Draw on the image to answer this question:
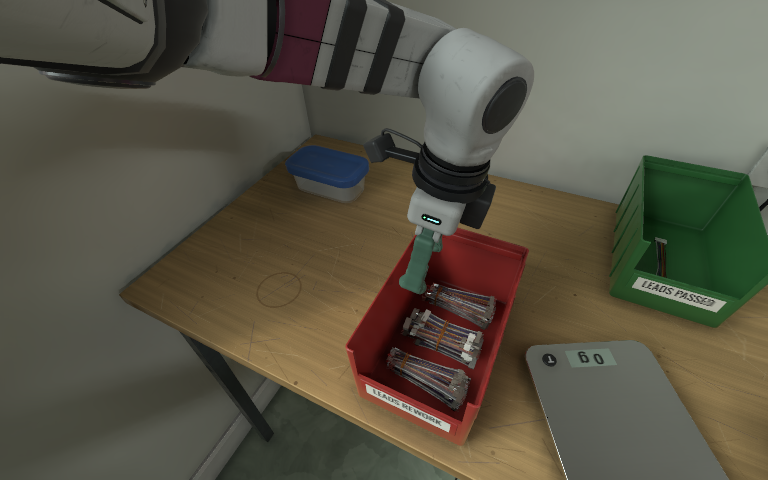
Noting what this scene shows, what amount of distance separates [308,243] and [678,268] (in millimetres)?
636

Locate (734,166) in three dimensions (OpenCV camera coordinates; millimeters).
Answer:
(595, -125, 637)

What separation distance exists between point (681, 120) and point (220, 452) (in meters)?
1.328

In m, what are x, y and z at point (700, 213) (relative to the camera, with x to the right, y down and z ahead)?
(0.562, -0.047, 0.666)

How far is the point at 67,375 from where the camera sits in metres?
0.624

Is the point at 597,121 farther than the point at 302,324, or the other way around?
the point at 597,121

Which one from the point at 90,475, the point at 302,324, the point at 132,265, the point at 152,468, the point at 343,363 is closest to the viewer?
the point at 343,363

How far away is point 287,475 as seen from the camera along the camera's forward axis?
1080 millimetres

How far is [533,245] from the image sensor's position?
0.677m

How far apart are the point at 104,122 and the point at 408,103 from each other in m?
0.564

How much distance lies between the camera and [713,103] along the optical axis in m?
0.595

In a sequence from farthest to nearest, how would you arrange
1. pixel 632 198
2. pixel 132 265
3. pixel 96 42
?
pixel 132 265, pixel 632 198, pixel 96 42

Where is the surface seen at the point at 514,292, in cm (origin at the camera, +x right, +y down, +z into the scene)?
(15.6, 6.3, 44.9)

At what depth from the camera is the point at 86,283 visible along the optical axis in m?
0.608

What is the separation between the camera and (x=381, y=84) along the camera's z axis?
10.95 inches

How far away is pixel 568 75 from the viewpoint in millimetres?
661

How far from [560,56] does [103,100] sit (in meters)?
0.734

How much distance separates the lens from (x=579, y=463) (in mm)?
412

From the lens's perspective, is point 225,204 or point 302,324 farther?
point 225,204

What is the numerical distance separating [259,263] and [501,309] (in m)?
0.419

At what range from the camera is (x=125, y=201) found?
0.626 metres

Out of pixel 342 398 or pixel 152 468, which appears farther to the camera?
pixel 152 468

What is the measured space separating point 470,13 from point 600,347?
1.933 feet
